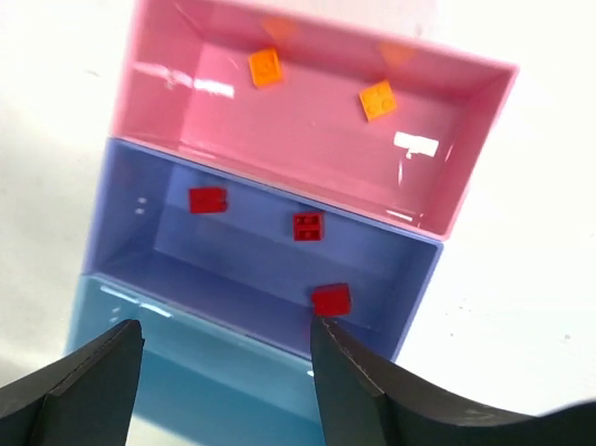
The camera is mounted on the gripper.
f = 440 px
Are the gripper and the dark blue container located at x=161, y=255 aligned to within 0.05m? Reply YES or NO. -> NO
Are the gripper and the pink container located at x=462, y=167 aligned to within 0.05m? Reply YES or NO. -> NO
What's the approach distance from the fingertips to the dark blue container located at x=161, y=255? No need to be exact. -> 5in
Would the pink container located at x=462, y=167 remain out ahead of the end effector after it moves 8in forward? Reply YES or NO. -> NO
